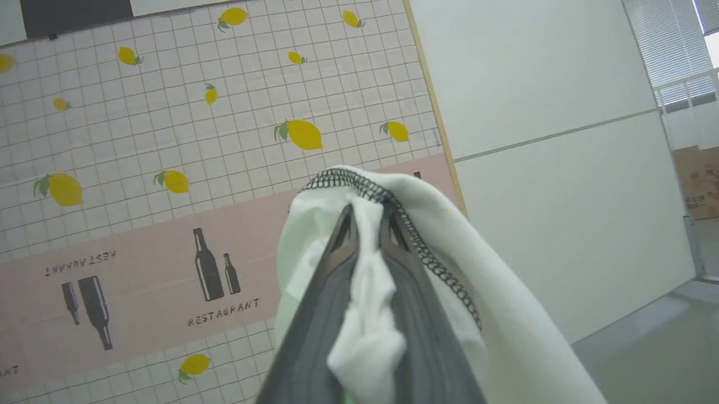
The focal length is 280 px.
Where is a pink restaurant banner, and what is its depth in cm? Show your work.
Pixel: (110, 299)
Edges: (132, 230), (163, 349)
Size in pixels = sqrt((163 - 132)^2 + (349 - 230)^2) = 123 px
True size: about 31.6 cm
Distance = focal length * true size / size in pixels = 280 * 31.6 / 123 = 71.9 cm
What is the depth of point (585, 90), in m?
1.031
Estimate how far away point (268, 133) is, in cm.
73.9
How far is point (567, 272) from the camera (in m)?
1.012
